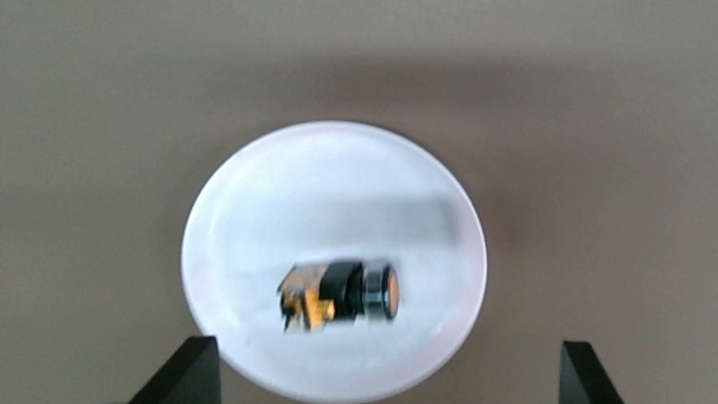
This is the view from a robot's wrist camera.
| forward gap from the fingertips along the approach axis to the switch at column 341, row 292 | 6.7 in. |
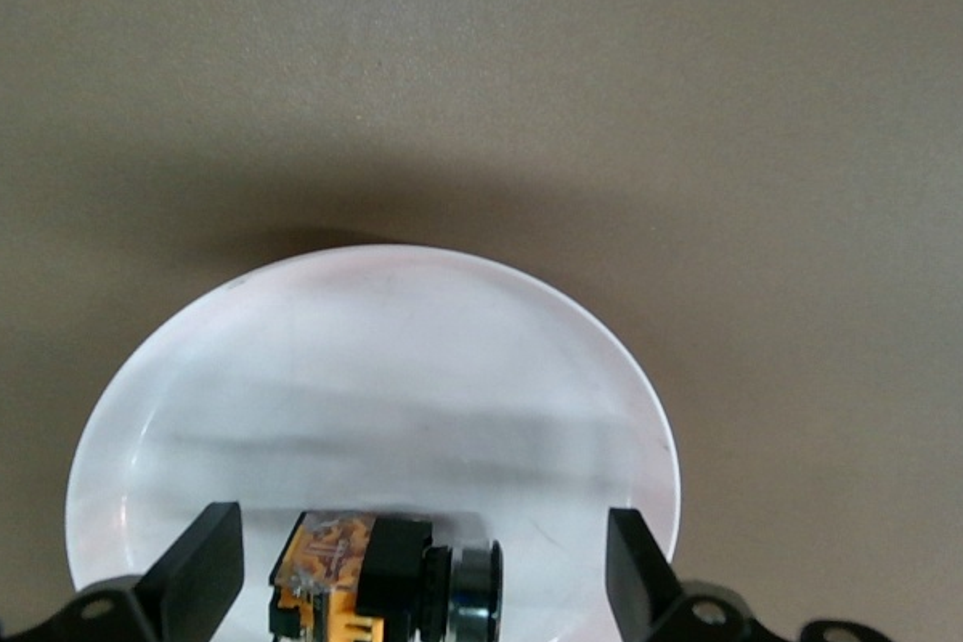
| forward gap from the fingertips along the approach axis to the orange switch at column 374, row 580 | 0.5 in. |
